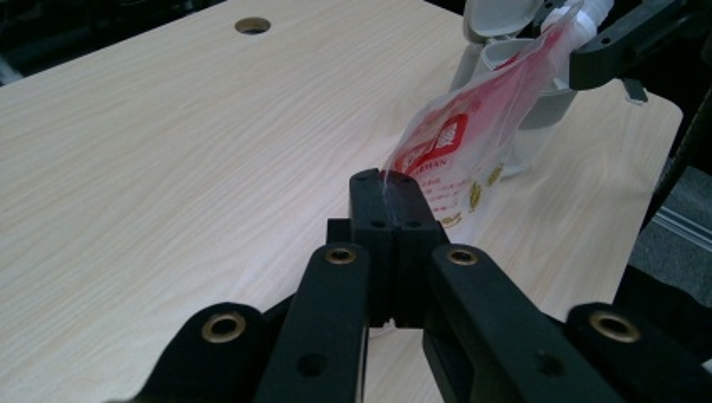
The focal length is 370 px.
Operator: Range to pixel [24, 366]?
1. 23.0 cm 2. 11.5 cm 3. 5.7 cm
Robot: 1
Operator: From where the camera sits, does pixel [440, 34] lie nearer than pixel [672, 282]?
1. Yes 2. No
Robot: 1
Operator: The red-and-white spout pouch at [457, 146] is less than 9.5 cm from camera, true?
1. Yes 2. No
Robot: 2
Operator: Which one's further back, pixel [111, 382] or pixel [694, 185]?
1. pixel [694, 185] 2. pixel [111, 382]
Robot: 1
